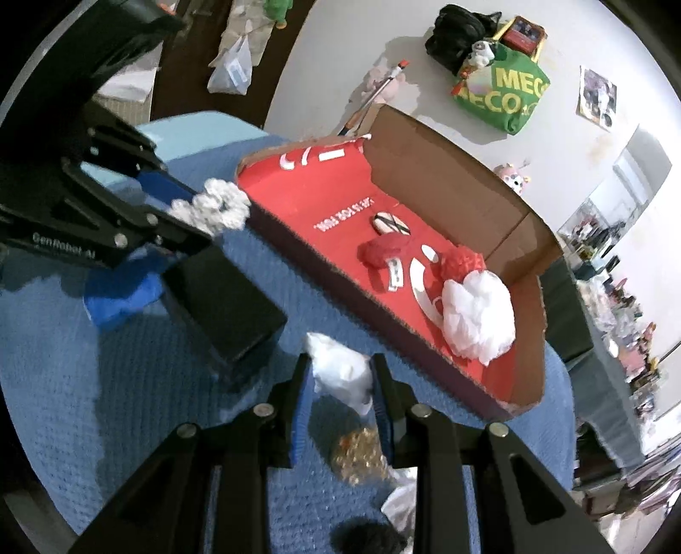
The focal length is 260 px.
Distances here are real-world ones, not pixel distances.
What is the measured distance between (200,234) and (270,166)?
15.5 centimetres

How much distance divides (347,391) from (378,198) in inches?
13.54

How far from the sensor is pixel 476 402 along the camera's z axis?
0.204m

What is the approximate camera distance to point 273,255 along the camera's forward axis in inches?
9.41

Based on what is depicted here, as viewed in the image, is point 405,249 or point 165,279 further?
point 405,249

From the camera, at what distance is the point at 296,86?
3.780ft

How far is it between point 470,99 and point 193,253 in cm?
111.7

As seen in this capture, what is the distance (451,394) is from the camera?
220 mm

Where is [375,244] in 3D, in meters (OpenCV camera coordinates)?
(0.035, -0.053, 0.266)

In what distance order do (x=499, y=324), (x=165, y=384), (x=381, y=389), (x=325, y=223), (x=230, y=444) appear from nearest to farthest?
(x=230, y=444) < (x=381, y=389) < (x=165, y=384) < (x=499, y=324) < (x=325, y=223)

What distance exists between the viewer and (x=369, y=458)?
0.421 feet

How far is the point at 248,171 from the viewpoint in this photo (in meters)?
0.222

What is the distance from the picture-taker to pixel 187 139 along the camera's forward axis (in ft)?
1.071

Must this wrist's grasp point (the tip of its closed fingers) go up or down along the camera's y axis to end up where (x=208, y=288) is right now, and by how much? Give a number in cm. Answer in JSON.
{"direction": "up", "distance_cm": 4.0}

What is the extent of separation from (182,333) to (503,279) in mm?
443

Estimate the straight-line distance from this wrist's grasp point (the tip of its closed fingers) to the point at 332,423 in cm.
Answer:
6.8

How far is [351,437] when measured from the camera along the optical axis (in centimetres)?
15.6

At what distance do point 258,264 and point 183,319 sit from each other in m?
0.110

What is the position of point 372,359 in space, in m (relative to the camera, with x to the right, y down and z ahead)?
(0.015, 0.030, 0.121)

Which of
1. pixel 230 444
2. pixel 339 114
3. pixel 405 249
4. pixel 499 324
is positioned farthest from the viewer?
pixel 339 114

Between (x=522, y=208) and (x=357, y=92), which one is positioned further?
(x=357, y=92)

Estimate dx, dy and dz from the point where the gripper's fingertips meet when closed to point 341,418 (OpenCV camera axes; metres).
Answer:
(-0.001, 0.052, 0.046)

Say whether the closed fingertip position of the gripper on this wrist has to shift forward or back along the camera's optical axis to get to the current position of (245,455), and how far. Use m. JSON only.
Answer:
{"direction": "back", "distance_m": 0.072}

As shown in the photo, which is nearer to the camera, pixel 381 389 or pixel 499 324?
pixel 381 389

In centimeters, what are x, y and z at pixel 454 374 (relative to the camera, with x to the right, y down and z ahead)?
(9.4, 6.6, 19.6)

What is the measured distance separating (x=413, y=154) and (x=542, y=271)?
269 millimetres

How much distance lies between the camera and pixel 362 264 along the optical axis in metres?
0.275
